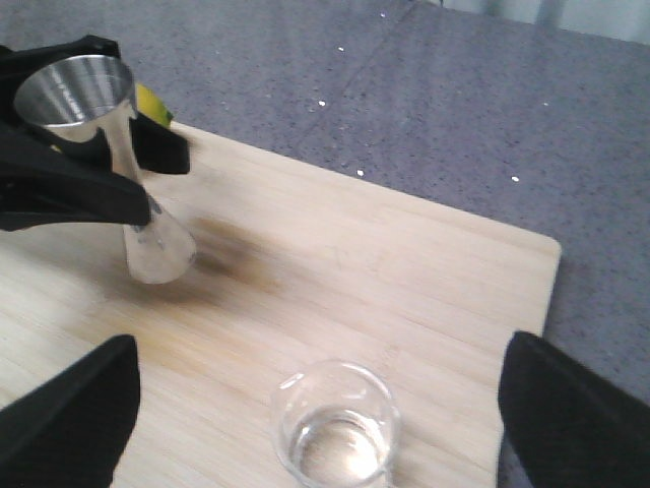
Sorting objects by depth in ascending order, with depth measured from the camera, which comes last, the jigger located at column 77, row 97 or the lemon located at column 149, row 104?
The lemon.
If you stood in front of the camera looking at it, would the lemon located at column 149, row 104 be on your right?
Yes.
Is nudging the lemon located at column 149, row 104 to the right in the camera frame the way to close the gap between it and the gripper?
Yes.
